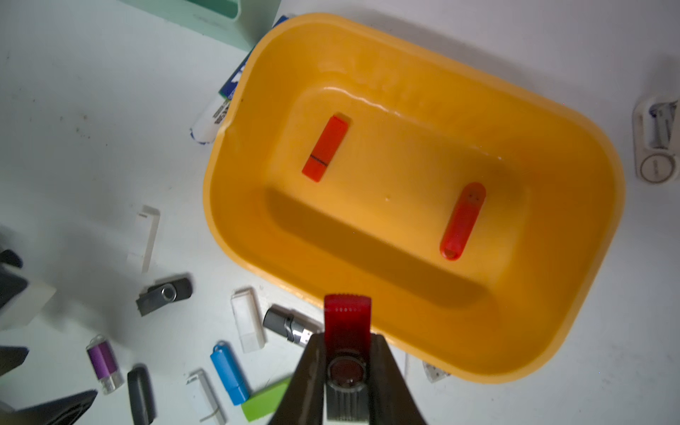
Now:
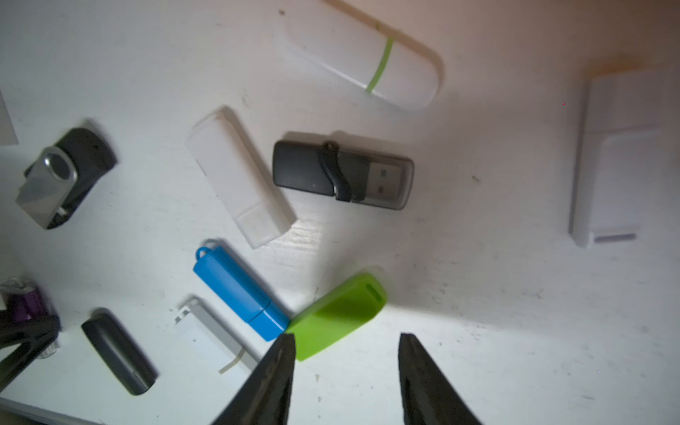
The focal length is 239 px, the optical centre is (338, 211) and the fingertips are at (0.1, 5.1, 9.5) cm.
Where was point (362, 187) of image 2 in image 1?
[298, 338]
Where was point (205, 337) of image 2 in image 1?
[201, 395]
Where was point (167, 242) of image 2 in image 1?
[199, 336]
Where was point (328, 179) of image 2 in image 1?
[286, 330]
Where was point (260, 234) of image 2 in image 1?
[249, 347]
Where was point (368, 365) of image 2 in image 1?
out of view
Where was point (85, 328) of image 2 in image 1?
[129, 375]
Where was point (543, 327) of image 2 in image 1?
out of view
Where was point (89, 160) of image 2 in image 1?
[183, 293]
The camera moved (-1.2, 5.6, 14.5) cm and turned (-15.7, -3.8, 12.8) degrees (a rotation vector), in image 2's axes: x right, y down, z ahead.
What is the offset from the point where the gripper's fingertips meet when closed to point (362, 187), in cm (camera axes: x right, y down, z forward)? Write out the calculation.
In image 1: (298, 338)
Lens distortion: small, but non-square pixels can throw off triangulation
Depth ≈ 9.0 cm
Right of the camera = (x - centre x) · depth / focal length = (362 - 338) · 9.0 / 239 = 0.9 cm
Down from the camera = (y - centre y) · depth / focal length = (187 - 211) · 9.0 / 239 = -0.9 cm
Offset = (right, down, depth) - fingertips = (0.9, -0.9, 9.0) - (0.1, 5.1, 9.5) = (0.8, -6.0, -0.5) cm
Between the fingers? no
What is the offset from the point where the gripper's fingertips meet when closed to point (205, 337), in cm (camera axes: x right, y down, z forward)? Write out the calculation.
In image 1: (201, 395)
Lens distortion: small, but non-square pixels can throw off triangulation
Depth ≈ 12.4 cm
Right of the camera ≈ -7.0 cm
Down from the camera ≈ 6.1 cm
Offset = (right, down, depth) - fingertips = (-7.0, 6.1, 12.4) - (0.1, 5.1, 9.5) = (-7.1, 1.0, 2.9) cm
Between the fingers? no
